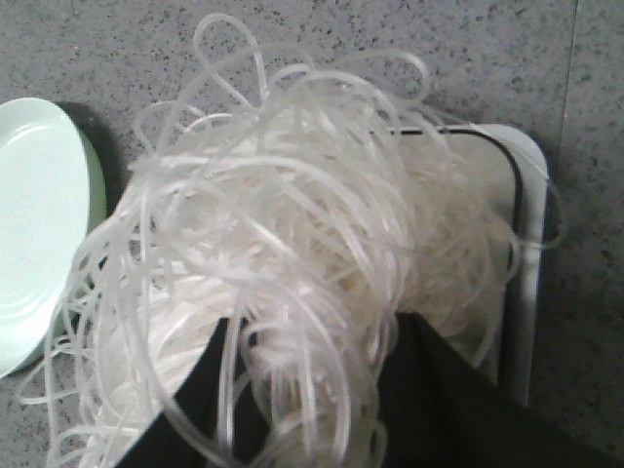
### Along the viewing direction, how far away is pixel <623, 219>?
Around 174 mm.

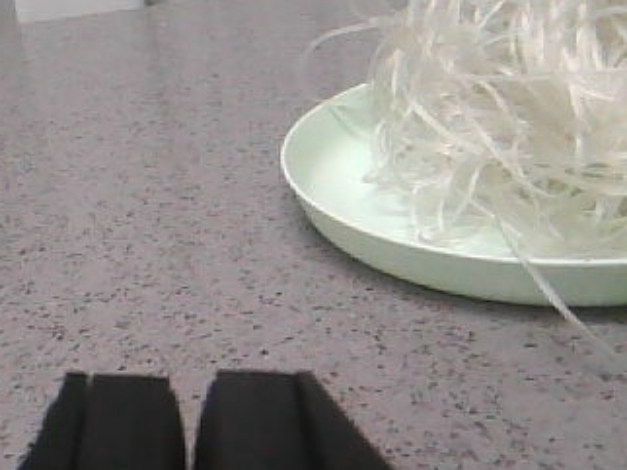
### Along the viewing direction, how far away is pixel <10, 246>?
Around 346 mm.

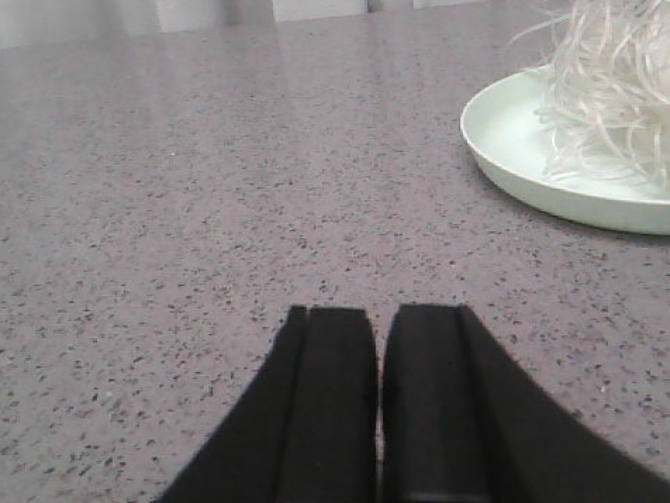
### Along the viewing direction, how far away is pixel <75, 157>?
Around 421 mm.

